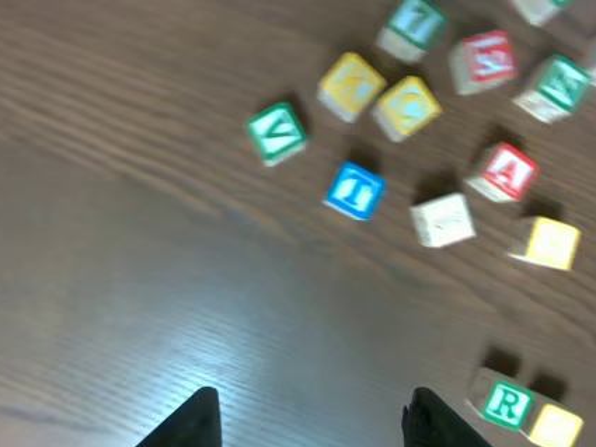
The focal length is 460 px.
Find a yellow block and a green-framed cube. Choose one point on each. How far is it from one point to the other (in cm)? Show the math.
Yellow block: at (354, 83), depth ≈ 30.1 cm
Green-framed cube: at (275, 131), depth ≈ 30.0 cm
Difference across the image ≈ 6.1 cm
Depth difference = 30.1 − 30.0 = 0.1 cm
Straight-line distance = √(difference across the image² + depth difference²) = √(6.1² + 0.1²) = 6.1 cm
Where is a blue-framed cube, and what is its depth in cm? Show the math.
Location: (356, 188)
Opposite edges: (345, 214), (367, 170)
Apparent span = √((367 − 345)² + (214 − 170)²) = 49 px
Real span ≈ 3.3 cm
Depth = focal length × real span / apparent span = 460 × 3.3 / 49 = 31.0 cm
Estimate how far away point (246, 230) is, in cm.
33.3
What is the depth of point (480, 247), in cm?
34.0
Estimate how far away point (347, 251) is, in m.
0.337
